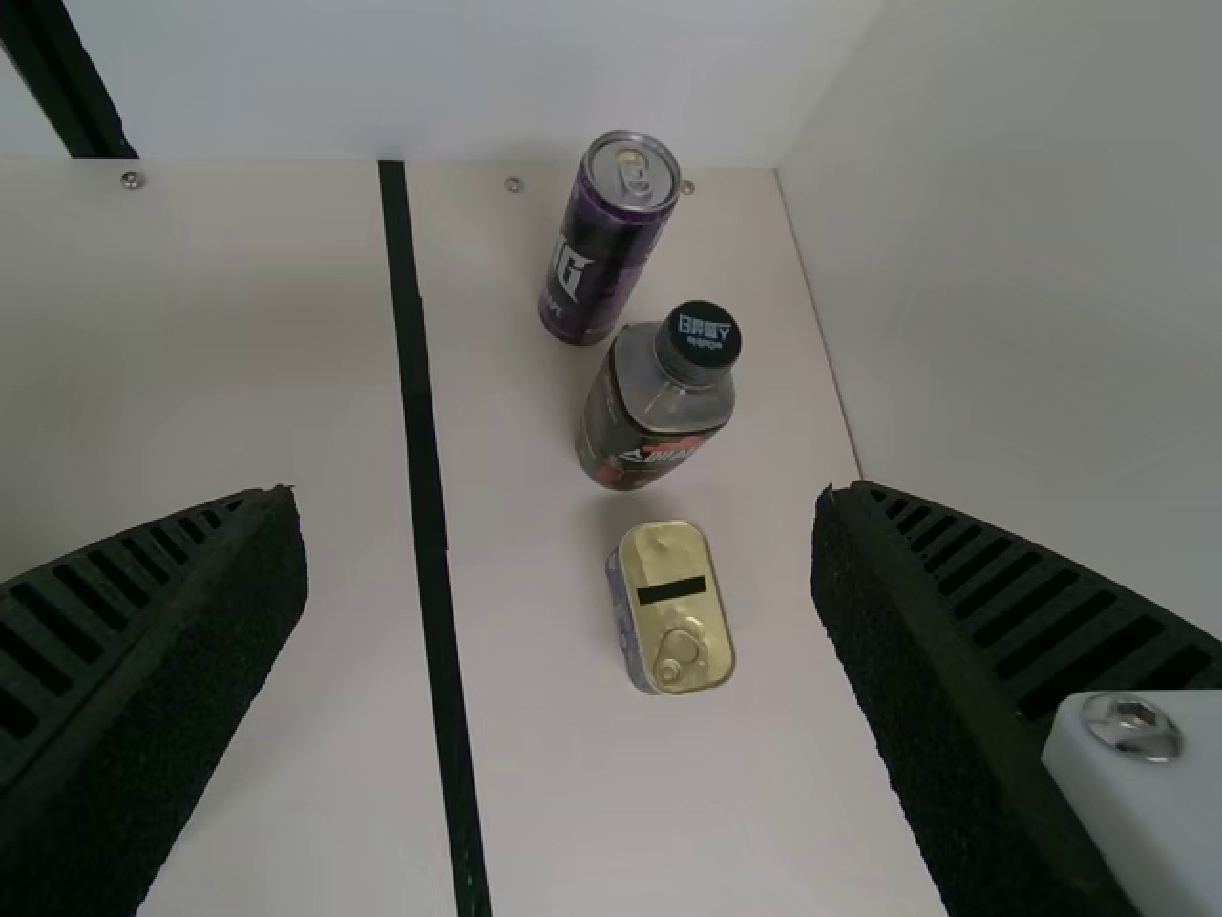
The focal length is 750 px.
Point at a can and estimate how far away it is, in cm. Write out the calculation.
Position in the image: (625, 190)
Opposite edges: (562, 224), (650, 252)
Apparent size = √((650 − 562)² + (252 − 224)²) = 92 px
Actual size ≈ 5.3 cm
Distance = focal length × actual size / apparent size = 750 × 5.3 / 92 = 43.2 cm
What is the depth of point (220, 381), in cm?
46.5
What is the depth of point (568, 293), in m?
0.481
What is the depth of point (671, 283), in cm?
57.2
